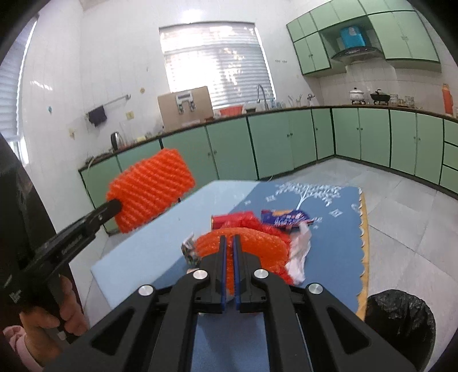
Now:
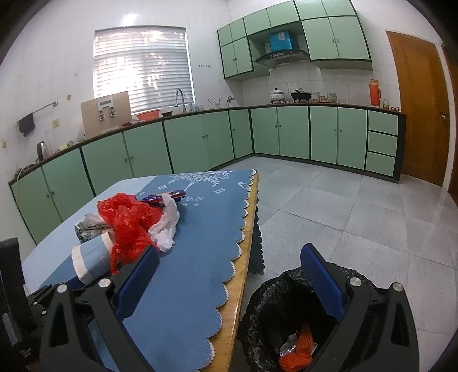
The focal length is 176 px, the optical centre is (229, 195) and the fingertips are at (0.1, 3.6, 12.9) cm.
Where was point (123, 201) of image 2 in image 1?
[253, 224]
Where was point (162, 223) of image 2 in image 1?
[293, 252]
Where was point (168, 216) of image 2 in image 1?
[299, 245]
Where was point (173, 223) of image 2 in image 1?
[304, 253]
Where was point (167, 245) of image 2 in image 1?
[300, 278]
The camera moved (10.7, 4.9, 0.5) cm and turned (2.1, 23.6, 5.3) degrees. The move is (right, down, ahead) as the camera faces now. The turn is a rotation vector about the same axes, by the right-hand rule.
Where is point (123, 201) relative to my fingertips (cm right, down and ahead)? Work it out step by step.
In image 1: (253, 224)
Lens distortion: too large to triangulate
Estimated depth ≈ 24.7 cm
Right of the camera ≈ -17.1 cm
Down from the camera ≈ 0.9 cm
From the fingertips = (right, down, depth) - fingertips = (-17.1, 0.9, 24.7) - (0.1, 3.6, 12.9) = (-17.2, -2.7, 11.8) cm
If I closed now, would that point be between the fingertips? no
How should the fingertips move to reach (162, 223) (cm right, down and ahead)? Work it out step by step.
In image 1: (293, 252)
Lens distortion: too large to triangulate
Estimated depth ≈ 26.7 cm
Right of the camera ≈ -10.8 cm
Down from the camera ≈ 4.6 cm
From the fingertips = (right, down, depth) - fingertips = (-10.8, 4.6, 26.7) - (0.1, 3.6, 12.9) = (-10.9, 1.0, 13.8) cm
If I closed now, would that point be between the fingertips? no
